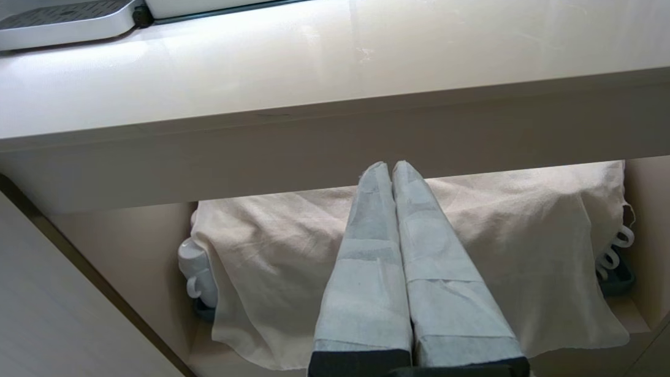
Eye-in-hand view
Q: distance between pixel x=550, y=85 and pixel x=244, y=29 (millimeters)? 369 millimeters
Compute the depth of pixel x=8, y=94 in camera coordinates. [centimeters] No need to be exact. 47 centimeters
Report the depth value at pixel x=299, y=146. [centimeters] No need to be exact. 38 centimeters
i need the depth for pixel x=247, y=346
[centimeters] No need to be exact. 73 centimeters
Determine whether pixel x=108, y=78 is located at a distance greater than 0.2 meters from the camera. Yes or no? yes
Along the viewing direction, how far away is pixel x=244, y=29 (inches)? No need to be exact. 20 inches
